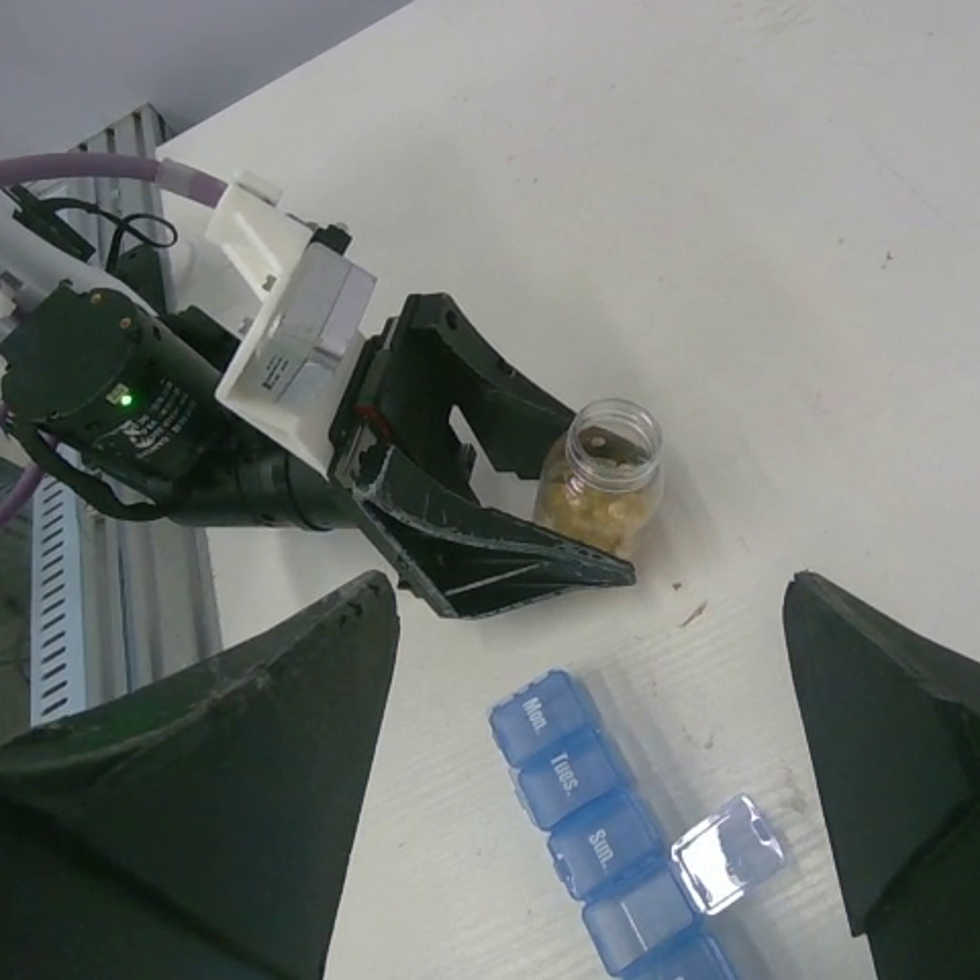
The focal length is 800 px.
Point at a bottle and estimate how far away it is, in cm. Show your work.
Position in the image: (603, 478)
Opposite edges: (579, 540), (633, 404)
Size in the image = √((633 - 579)² + (540 - 404)²) = 146 px
Physical size ≈ 6.1 cm
Distance = focal length · physical size / size in the image = 800 · 6.1 / 146 = 33.4 cm
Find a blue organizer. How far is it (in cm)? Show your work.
Position in the image: (570, 776)
Opposite edges: (558, 870), (652, 820)
Size in the image = √((652 - 558)² + (870 - 820)²) = 106 px
Physical size ≈ 4.1 cm
Distance = focal length · physical size / size in the image = 800 · 4.1 / 106 = 30.9 cm
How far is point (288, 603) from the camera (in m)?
0.426
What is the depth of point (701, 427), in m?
0.402
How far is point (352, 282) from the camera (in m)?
0.258
